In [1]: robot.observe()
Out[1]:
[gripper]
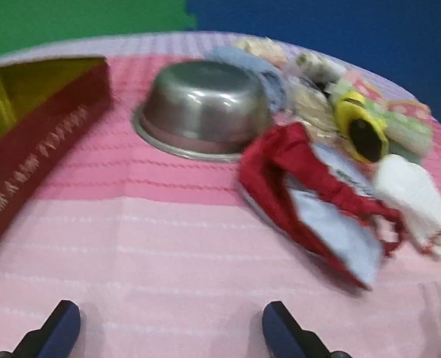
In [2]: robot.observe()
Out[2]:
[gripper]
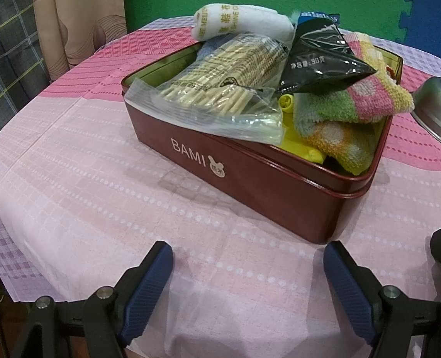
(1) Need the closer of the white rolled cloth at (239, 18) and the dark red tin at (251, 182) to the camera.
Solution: dark red tin
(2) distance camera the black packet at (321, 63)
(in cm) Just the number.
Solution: 9.1
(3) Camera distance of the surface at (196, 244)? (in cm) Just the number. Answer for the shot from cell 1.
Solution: 14.1
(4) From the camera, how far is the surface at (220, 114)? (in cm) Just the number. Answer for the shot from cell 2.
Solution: 9.7
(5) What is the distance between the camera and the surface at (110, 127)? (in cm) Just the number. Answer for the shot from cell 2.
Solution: 20.5
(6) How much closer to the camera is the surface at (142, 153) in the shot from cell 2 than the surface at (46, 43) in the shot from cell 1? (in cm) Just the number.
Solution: 25.6
